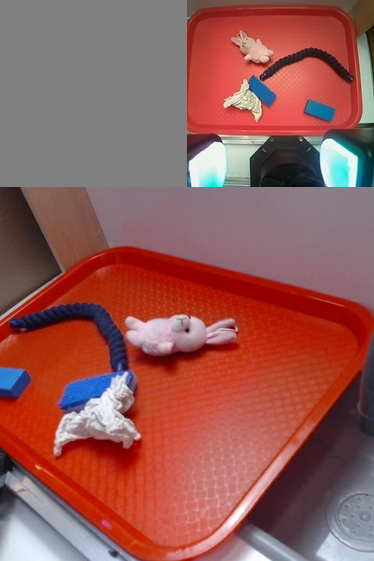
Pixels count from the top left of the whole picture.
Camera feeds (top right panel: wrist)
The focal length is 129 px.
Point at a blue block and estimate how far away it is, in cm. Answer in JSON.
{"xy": [319, 110], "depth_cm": 27.8}
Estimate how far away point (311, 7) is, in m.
0.294
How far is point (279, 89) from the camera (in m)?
0.297
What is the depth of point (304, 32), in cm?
30.5
